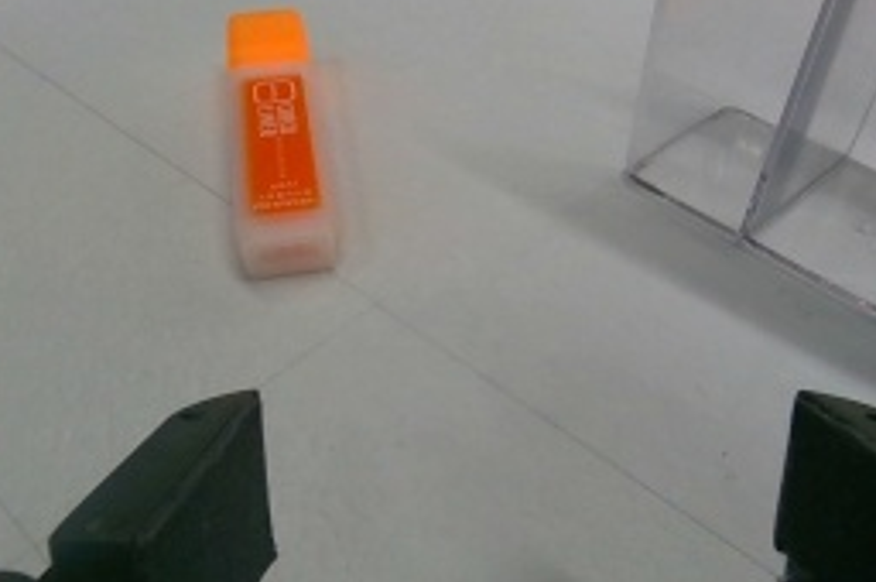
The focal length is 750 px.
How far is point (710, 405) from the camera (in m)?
0.169
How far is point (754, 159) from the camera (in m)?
0.192
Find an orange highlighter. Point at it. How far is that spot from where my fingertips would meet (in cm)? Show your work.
Where the fingertips would meet: pixel (516, 439), depth ~ 11.2 cm
Orange highlighter: pixel (285, 217), depth ~ 18.8 cm
Ahead = object depth - fingertip depth = 18.8 - 11.2 = 7.6 cm
Right of the fingertips ~ -5.2 cm
Down from the fingertips ~ -5.2 cm
Straight-line distance = sqrt(ahead**2 + right**2 + down**2) = sqrt(7.6**2 + (-5.2)**2 + (-5.2)**2) = 10.6 cm
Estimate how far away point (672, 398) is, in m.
0.170
